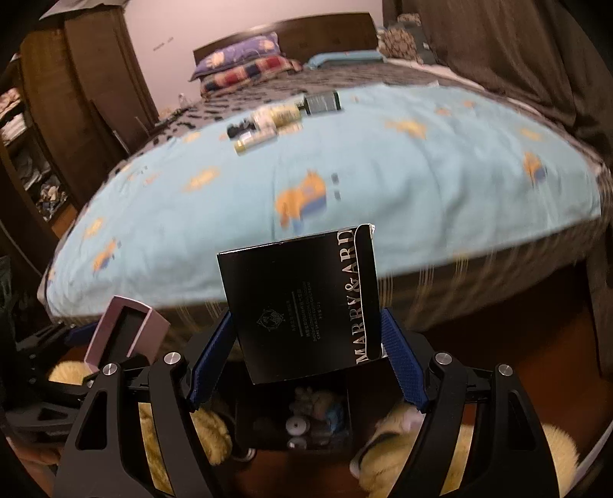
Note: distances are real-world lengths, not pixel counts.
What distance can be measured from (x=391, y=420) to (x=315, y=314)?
1.503ft

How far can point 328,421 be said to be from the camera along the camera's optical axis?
1.383 feet

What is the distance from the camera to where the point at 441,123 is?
0.855 feet

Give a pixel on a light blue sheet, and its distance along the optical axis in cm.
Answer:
(383, 161), 21.2 cm

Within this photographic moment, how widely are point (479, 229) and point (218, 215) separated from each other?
0.825 ft

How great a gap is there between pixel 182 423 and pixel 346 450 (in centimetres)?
53.1

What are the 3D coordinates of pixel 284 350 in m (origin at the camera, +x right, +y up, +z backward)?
(-0.010, -0.048, -0.107)

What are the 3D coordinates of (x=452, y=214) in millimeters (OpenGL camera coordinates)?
(129, 33, -179)

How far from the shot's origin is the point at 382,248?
185 mm

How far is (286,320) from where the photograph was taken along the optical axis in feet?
0.349

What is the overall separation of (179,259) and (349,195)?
0.556 ft

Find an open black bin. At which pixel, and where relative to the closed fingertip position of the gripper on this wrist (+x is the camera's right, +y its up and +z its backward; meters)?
(307, 421), offset (0.001, -0.338, -0.297)

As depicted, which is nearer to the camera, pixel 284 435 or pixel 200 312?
pixel 200 312

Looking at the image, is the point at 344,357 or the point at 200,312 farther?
the point at 200,312

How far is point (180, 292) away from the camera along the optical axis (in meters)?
0.206

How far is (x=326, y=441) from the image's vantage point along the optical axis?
1.293 feet

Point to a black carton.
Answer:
(303, 307)

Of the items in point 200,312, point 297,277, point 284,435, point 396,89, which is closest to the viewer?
point 297,277

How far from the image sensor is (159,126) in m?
1.413

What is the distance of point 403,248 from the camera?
0.183 metres
